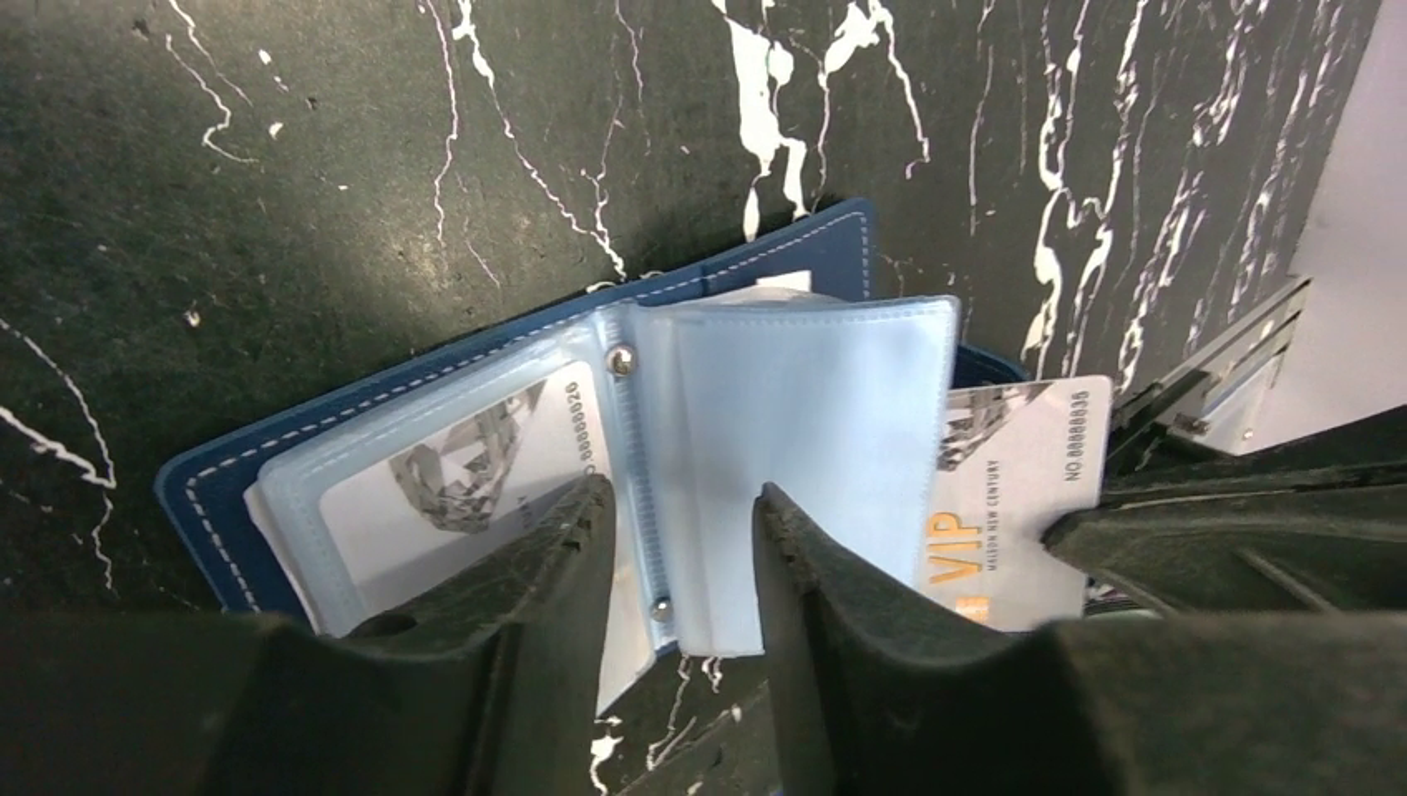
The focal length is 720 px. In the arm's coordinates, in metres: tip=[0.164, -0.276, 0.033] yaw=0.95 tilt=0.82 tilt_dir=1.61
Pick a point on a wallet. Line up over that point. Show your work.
Wallet: at (657, 385)
Spot straight below the gripper: (657, 476)
Error right in the picture: about 0.001 m
Error up in the picture: about 0.021 m
Picture right, in the arm's axes = (cos(yaw), sin(yaw)) = (cos(0.95), sin(0.95)) = (0.582, 0.813)
Picture up, in the arm's axes = (-sin(yaw), cos(yaw)) = (-0.813, 0.582)
Move = error right * picture right + error up * picture up = 0.001 * (0.582, 0.813) + 0.021 * (-0.813, 0.582) = (-0.016, 0.013) m
Goal = tip + move = (0.164, -0.276) + (-0.016, 0.013) = (0.148, -0.263) m
Distance to move = sqrt((-0.016)^2 + 0.013^2) = 0.021 m
Already lined up (within 0.02 m)? 0.021 >= 0.02, so no
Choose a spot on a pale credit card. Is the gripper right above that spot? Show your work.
Pale credit card: at (1017, 471)
Spot straight below the gripper: (657, 476)
Error right in the picture: about 0.060 m
Error up in the picture: about 0.001 m
Picture right, in the arm's axes = (cos(yaw), sin(yaw)) = (cos(0.95), sin(0.95)) = (0.582, 0.813)
Picture up, in the arm's axes = (-sin(yaw), cos(yaw)) = (-0.813, 0.582)
Move = error right * picture right + error up * picture up = 0.060 * (0.582, 0.813) + 0.001 * (-0.813, 0.582) = (0.034, 0.049) m
Goal = tip + move = (0.164, -0.276) + (0.034, 0.049) = (0.198, -0.227) m
Distance to move = sqrt(0.034^2 + 0.049^2) = 0.060 m
Lined up (within 0.02 m)? 0.060 >= 0.02, so no
